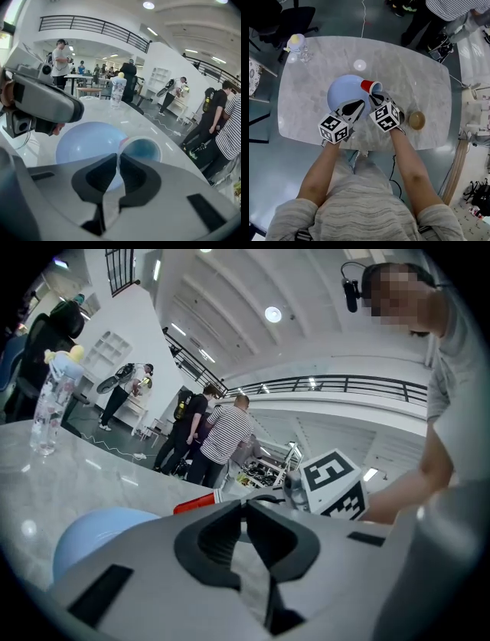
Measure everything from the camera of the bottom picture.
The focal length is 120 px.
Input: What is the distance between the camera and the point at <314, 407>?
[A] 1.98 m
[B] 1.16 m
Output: A
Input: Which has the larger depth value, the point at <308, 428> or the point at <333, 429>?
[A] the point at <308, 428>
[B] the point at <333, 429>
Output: A
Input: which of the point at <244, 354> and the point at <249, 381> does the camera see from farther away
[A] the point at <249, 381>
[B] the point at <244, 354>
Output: A
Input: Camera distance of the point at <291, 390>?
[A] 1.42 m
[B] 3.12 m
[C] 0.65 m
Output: B
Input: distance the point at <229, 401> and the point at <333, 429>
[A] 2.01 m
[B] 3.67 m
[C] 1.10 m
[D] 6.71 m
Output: B
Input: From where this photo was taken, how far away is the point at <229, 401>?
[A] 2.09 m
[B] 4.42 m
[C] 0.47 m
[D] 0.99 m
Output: B
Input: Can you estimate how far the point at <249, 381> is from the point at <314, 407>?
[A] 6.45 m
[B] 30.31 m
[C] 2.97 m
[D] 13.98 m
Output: A
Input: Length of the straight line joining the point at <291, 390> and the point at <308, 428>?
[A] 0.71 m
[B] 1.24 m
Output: B
